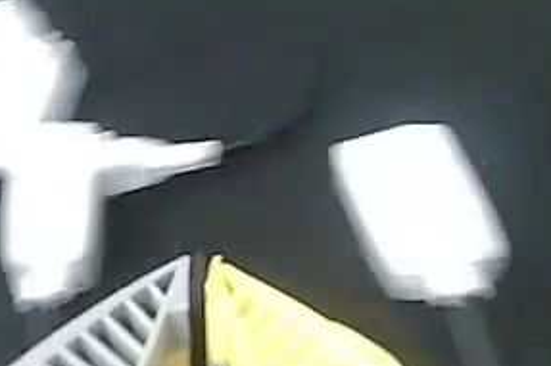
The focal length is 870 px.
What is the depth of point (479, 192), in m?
0.272
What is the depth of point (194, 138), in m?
0.307
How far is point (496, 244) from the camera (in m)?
0.258
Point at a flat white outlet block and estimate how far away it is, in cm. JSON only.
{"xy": [419, 207], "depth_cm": 24.7}
